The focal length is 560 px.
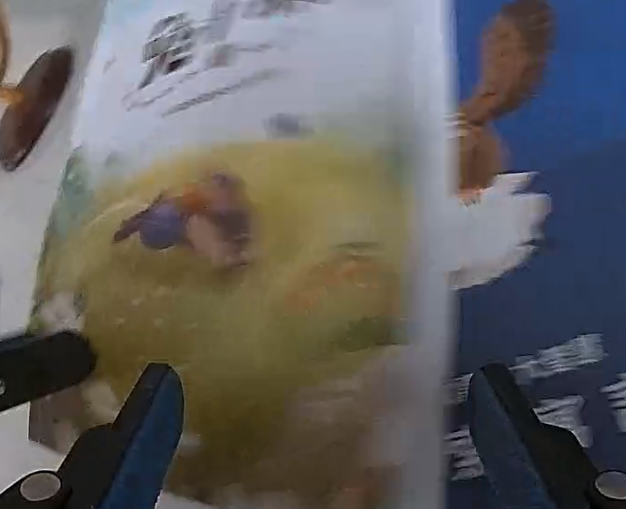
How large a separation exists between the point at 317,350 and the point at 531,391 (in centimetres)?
5.4

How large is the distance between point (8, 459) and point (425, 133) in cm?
31.4

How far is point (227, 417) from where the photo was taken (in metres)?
0.15

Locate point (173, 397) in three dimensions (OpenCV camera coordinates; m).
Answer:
(-0.029, 0.029, 0.109)

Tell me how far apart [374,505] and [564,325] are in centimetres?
6.1

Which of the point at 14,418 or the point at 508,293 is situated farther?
the point at 14,418

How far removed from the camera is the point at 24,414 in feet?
0.97

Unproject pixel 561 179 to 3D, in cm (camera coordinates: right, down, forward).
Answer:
(6.0, -1.8, 12.5)

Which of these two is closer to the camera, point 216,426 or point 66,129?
point 216,426

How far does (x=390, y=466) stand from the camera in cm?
12.6

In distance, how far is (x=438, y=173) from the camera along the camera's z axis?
143mm

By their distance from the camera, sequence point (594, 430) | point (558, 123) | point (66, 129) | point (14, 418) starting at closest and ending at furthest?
1. point (594, 430)
2. point (558, 123)
3. point (14, 418)
4. point (66, 129)

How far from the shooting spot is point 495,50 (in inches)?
5.77

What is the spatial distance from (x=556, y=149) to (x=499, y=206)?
0.02 meters

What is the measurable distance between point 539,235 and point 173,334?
107mm

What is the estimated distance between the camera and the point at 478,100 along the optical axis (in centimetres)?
14.5

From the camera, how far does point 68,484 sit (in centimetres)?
7.7

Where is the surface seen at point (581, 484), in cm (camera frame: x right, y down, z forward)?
(4.1, 3.6, 7.4)

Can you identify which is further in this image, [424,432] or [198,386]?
[198,386]

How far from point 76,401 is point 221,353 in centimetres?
6.3

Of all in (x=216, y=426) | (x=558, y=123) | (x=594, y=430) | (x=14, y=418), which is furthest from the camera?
(x=14, y=418)

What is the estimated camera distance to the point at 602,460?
10.2 centimetres

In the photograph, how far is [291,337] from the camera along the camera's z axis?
0.15 meters
